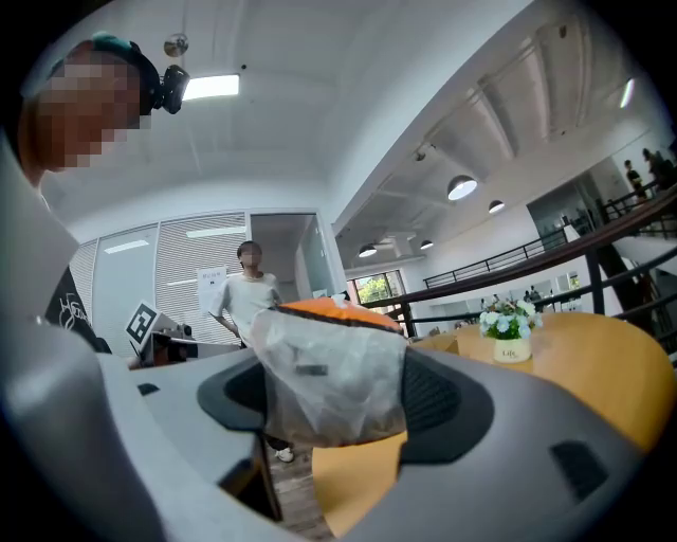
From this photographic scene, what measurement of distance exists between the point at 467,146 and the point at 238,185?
400.0 centimetres

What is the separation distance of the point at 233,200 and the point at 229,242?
0.503 meters

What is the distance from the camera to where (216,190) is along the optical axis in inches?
54.72

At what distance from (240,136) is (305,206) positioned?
1267 mm

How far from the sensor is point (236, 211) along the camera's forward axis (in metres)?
1.426

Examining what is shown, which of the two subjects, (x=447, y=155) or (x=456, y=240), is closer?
(x=447, y=155)

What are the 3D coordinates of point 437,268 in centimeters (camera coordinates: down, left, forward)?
(4.2, -354.5, 525.3)

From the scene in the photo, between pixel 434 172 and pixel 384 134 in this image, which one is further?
pixel 434 172

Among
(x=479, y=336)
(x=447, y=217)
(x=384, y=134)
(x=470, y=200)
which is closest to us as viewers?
(x=479, y=336)

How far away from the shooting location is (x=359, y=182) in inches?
53.28

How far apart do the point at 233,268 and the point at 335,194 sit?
134.8 cm

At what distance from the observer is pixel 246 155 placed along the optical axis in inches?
64.50

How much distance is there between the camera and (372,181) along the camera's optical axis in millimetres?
1282

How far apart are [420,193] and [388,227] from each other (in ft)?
5.232

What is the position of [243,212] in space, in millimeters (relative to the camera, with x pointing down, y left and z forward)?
(-571, 996, 1463)

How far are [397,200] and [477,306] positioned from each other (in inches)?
204.66

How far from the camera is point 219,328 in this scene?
1097 millimetres

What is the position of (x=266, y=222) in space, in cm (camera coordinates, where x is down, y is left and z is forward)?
(-51.0, 84.7, 170.2)

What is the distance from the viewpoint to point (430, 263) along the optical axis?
548.5 centimetres

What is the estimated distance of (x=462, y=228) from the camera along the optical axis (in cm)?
416.9

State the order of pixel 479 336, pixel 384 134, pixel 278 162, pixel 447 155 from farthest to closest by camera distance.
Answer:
pixel 447 155 > pixel 278 162 > pixel 384 134 > pixel 479 336

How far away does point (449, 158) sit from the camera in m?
2.496
